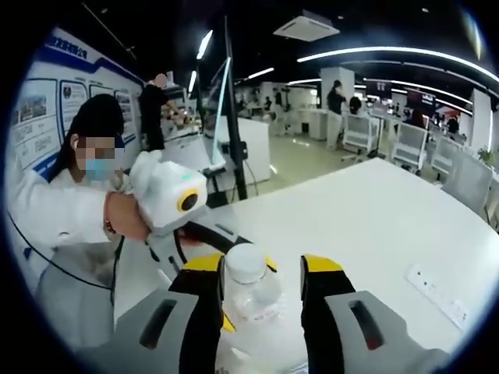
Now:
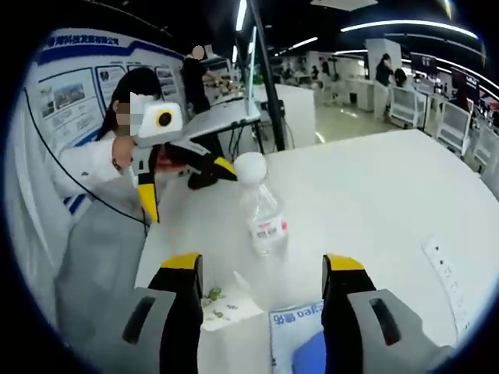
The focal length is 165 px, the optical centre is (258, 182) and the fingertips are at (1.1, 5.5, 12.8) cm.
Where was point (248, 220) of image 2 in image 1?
[243, 310]
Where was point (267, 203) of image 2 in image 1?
[265, 297]
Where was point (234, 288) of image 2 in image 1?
[236, 365]
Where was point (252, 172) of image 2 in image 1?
[249, 274]
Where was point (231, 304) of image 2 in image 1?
out of view
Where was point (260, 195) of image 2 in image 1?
[256, 291]
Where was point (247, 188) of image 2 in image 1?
[244, 286]
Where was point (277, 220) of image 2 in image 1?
[274, 306]
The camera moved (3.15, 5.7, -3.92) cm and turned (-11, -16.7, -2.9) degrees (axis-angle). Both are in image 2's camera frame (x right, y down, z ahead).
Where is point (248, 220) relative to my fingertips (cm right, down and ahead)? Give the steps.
Same point in image 1: (243, 310)
Lens distortion: too large to triangulate
Depth by eye ≈ 18.8 cm
Right of the camera = (x - centre x) * depth / focal length = (248 - 258) * 18.8 / 165 = -1.1 cm
Down from the camera = (y - centre y) * depth / focal length = (220 - 182) * 18.8 / 165 = 4.3 cm
From the fingertips = (right, down, depth) - fingertips = (-1.1, 4.3, 18.8) - (1.1, 5.5, 12.8) = (-2.2, -1.2, 6.0) cm
Between the fingers? no
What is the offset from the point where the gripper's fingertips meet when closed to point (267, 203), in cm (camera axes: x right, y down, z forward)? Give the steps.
Same point in image 1: (265, 297)
Lens distortion: too large to triangulate
Depth by eye ≈ 17.7 cm
Right of the camera = (x - centre x) * depth / focal length = (267 - 258) * 17.7 / 165 = 1.0 cm
Down from the camera = (y - centre y) * depth / focal length = (203 - 182) * 17.7 / 165 = 2.3 cm
From the fingertips = (right, down, depth) - fingertips = (1.0, 2.3, 17.7) - (1.1, 5.5, 12.8) = (-0.1, -3.2, 4.9) cm
Between the fingers? no
